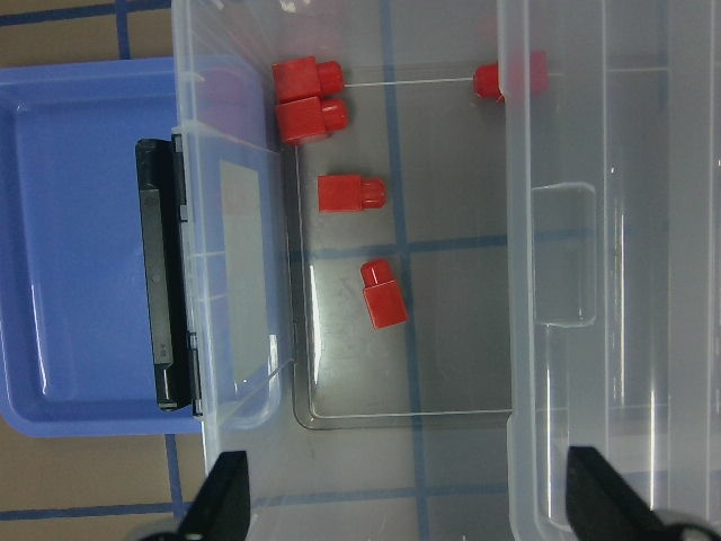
closest to lens, pixel (345, 357) or pixel (205, 351): pixel (205, 351)
viewer distance to pixel (311, 410): 49.6 cm
pixel (105, 516) depth estimate: 51.1 cm
